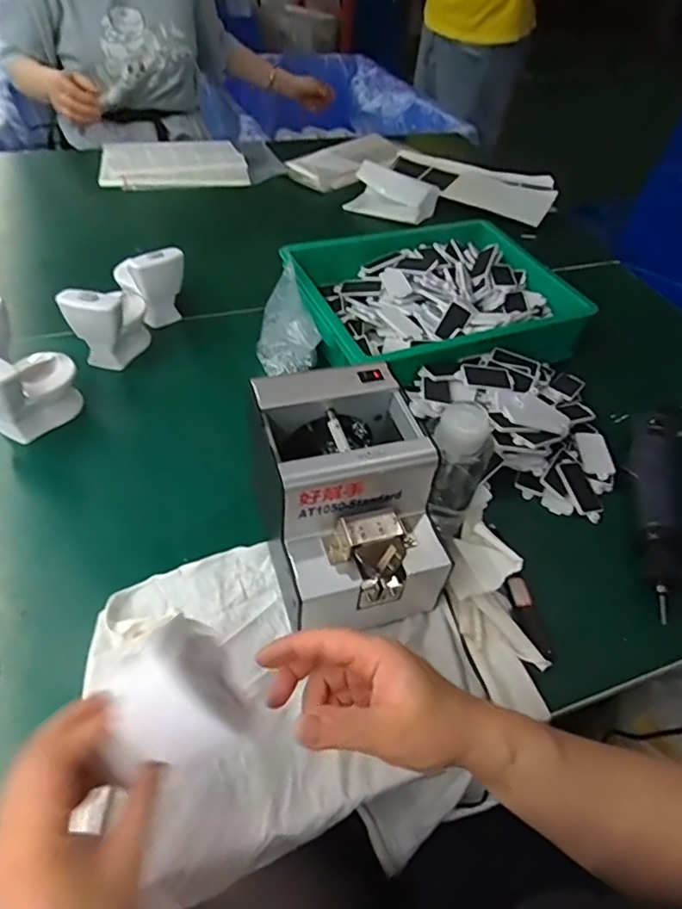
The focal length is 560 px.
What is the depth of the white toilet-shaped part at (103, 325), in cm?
67.4
